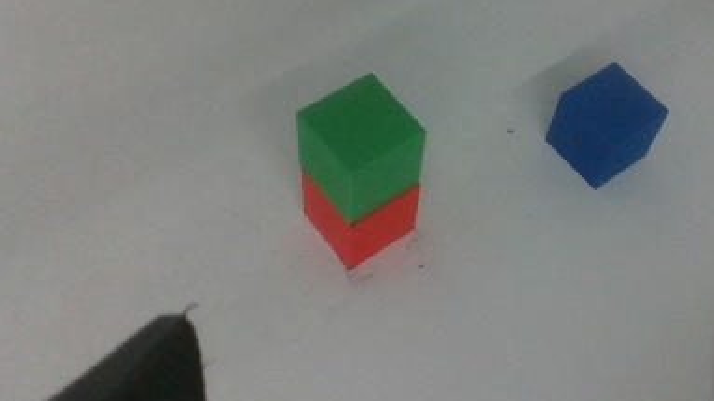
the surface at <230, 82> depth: 0.609 meters
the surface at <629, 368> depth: 0.487 meters
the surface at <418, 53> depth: 0.624 meters
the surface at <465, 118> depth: 0.586 meters
